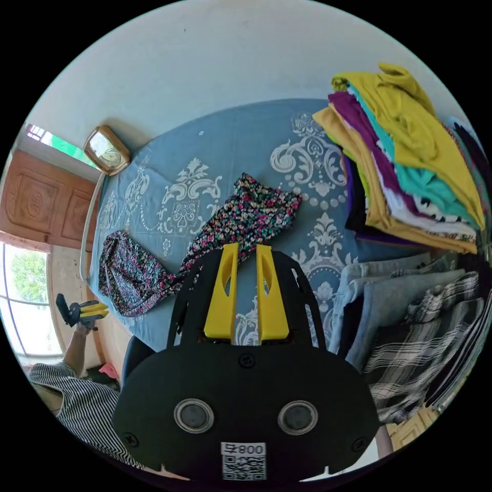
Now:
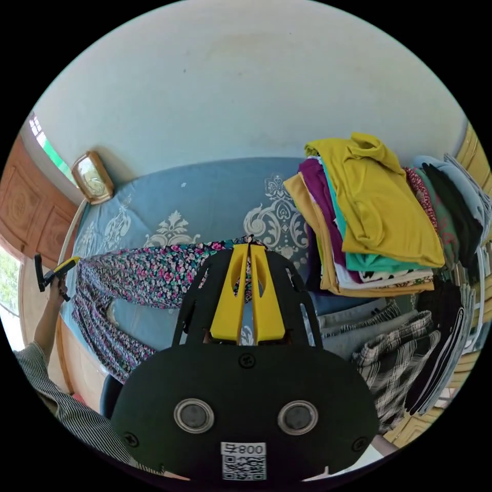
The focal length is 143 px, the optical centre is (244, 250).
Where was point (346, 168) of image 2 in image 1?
[380, 92]
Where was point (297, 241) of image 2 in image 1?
[333, 177]
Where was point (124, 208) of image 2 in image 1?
[142, 169]
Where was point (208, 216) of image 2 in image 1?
[230, 157]
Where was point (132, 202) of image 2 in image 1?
[150, 161]
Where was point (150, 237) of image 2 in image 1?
[170, 188]
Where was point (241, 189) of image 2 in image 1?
[265, 128]
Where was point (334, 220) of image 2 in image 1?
[377, 142]
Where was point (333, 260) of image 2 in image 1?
[381, 185]
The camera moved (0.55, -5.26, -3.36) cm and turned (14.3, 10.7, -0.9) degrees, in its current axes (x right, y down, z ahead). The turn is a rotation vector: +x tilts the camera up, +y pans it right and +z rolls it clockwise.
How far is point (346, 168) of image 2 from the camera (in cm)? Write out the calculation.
In image 1: (380, 92)
Lens distortion: too large to triangulate
Estimated depth ~ 16.5 cm
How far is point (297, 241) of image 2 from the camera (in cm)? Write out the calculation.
In image 1: (333, 177)
Lens distortion: too large to triangulate
Estimated depth ~ 31.1 cm
